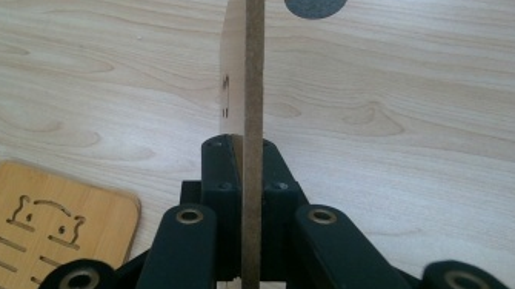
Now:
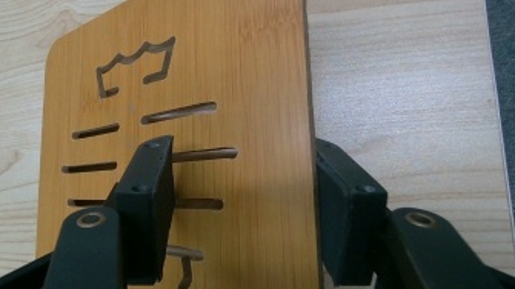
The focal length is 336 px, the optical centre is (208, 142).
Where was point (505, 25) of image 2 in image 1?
out of view
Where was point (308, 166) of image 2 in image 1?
out of view
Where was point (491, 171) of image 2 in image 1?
out of view
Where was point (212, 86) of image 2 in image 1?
out of view
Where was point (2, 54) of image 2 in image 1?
[306, 113]
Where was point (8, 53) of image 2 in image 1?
[312, 114]
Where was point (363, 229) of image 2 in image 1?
on the gripper
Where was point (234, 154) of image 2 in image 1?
out of view
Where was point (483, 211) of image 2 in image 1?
out of view
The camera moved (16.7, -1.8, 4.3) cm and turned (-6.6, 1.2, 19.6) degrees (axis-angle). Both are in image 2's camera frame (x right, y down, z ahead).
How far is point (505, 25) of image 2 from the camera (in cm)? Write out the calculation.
In image 1: out of view, so can't triangulate
Depth ≈ 63.9 cm
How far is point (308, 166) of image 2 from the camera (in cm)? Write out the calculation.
In image 1: out of view, so can't triangulate
Depth ≈ 8.1 cm
